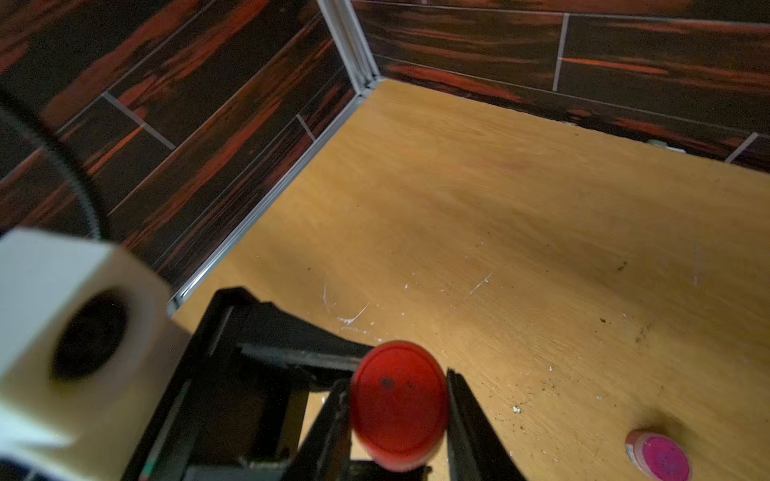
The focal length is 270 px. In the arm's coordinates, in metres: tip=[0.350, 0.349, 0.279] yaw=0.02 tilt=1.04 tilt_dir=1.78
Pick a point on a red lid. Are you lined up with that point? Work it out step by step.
Red lid: at (399, 396)
Spot straight below the gripper: (391, 391)
Error right in the picture ≈ 0.007 m
Error up in the picture ≈ -0.002 m
Picture right, in the arm's axes = (cos(yaw), sin(yaw)) = (cos(0.02), sin(0.02)) = (1.000, 0.020)
Picture up, in the arm's axes = (-sin(yaw), cos(yaw)) = (-0.020, 1.000)
Move = error right × picture right + error up × picture up = 0.007 × (1.000, 0.020) + (-0.002) × (-0.020, 1.000) = (0.007, -0.002) m
Target = tip + move = (0.350, 0.349) + (0.007, -0.002) = (0.357, 0.347) m
Length of the move = √(0.007² + (-0.002)²) = 0.007 m
Lined up (within 0.02 m)? 0.007 < 0.02, so yes
